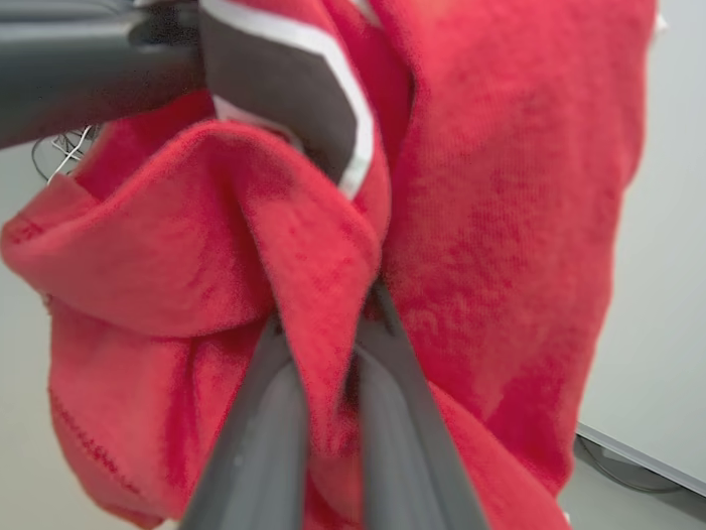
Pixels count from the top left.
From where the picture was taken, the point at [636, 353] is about 65 cm away.
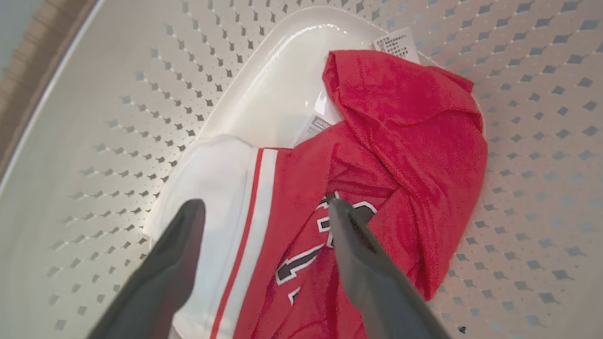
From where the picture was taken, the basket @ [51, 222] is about 15 cm away.
